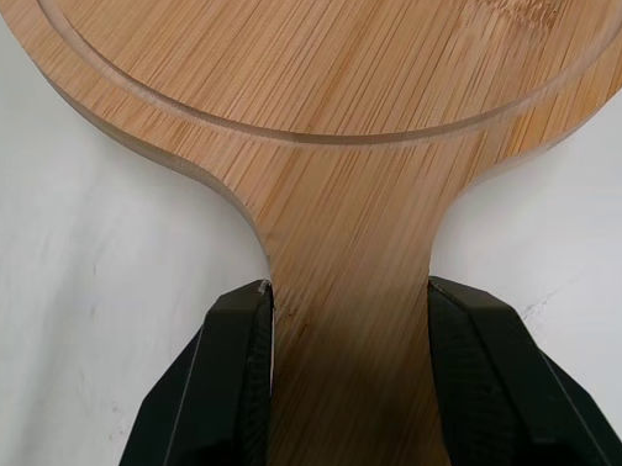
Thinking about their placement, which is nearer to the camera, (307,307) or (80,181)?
(307,307)

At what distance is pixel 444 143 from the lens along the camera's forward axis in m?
0.108

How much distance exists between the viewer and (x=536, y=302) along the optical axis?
13.3 cm

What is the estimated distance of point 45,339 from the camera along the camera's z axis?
121mm

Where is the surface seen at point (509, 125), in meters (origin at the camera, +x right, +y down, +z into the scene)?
(0.045, -0.025, 0.110)

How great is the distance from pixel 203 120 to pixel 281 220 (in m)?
0.031

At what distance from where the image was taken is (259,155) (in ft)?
0.349

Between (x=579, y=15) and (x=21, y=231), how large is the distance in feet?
0.514

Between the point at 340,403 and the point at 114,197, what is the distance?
0.088 meters

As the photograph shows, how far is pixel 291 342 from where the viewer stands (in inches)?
3.64

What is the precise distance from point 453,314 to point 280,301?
3.3cm

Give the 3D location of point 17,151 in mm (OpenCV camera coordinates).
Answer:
(-85, -24, 140)

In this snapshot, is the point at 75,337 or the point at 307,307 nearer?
the point at 307,307

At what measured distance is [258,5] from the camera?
122mm

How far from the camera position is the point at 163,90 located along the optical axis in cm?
11.2

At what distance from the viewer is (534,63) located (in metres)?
0.116

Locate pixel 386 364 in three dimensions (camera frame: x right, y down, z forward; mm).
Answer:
(14, 25, 91)

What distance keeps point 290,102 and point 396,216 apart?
3.6 cm

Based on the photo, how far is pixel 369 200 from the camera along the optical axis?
10.2 cm

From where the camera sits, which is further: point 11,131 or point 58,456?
point 11,131
